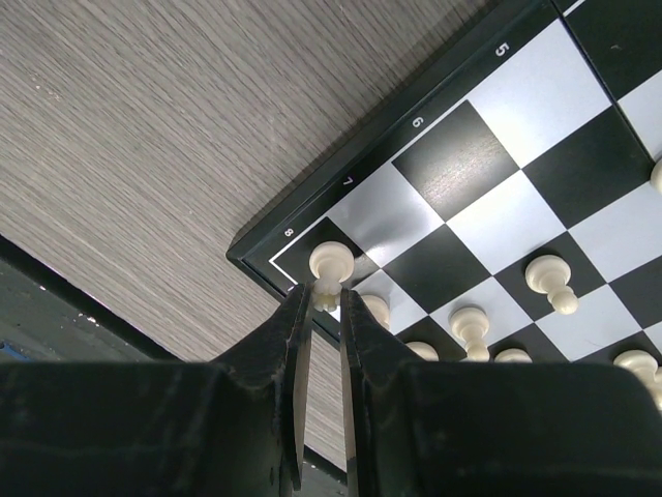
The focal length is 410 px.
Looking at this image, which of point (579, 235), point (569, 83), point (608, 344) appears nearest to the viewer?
point (569, 83)

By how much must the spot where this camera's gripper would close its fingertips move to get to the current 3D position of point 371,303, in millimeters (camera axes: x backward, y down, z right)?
(-20, 5, 19)

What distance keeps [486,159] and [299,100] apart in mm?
70

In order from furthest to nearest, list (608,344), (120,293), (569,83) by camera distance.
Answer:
(120,293) → (608,344) → (569,83)

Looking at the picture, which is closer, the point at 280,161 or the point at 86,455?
the point at 86,455

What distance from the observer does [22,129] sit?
16.5cm

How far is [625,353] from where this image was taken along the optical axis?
0.174 m

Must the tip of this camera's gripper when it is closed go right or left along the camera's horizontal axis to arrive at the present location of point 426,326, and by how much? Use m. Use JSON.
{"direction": "right", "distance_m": 0.044}

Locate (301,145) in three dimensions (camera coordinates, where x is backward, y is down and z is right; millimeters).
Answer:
(-158, -40, -12)

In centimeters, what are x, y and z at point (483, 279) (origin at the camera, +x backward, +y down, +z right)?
(-16.2, 1.2, 6.1)

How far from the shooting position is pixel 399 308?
0.174 meters

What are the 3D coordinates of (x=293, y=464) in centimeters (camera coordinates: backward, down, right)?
(-8.4, 4.5, -0.8)

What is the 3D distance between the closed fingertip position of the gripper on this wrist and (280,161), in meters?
0.057

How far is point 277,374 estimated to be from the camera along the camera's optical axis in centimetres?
7.1

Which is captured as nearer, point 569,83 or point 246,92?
point 569,83

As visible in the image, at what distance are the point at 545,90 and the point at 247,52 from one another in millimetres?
100

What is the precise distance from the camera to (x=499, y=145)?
135mm

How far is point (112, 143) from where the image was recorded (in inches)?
6.49

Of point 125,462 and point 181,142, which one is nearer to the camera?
point 125,462

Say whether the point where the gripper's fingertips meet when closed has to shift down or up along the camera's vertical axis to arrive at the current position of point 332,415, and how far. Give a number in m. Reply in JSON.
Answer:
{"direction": "down", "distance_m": 0.083}

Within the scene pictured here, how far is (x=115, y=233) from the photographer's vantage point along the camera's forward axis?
18.8 centimetres

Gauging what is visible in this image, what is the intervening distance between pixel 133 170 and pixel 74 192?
0.107 ft

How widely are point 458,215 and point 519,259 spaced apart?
0.103ft

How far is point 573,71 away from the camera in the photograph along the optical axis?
0.121m

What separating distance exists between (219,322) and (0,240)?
0.115 meters

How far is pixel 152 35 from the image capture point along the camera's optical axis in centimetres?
14.2
